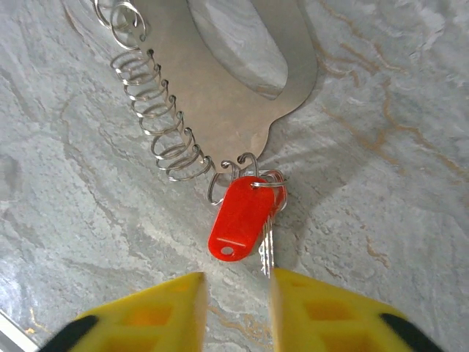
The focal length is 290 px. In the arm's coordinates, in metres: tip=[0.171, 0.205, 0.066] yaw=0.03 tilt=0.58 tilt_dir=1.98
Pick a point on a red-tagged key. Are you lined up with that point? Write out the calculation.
Red-tagged key: pixel (239, 216)
Going straight down, the gripper lands at: (262, 256)
Offset right in the picture ~ -0.007 m
Offset up in the picture ~ 0.020 m
Picture right, in the arm's axes = (cos(yaw), sin(yaw)) = (cos(0.03), sin(0.03)) = (1.000, 0.030)
Picture up, in the arm's axes = (-sin(yaw), cos(yaw)) = (-0.030, 1.000)
Move = offset right * picture right + offset up * picture up = -0.007 * (1.000, 0.030) + 0.020 * (-0.030, 1.000) = (-0.008, 0.020) m
Target = tip + move = (0.171, 0.205) + (-0.008, 0.020) = (0.163, 0.225) m
Length of the move = sqrt((-0.008)**2 + 0.020**2) = 0.022 m
Lined up (within 0.02 m)? 0.022 >= 0.02, so no
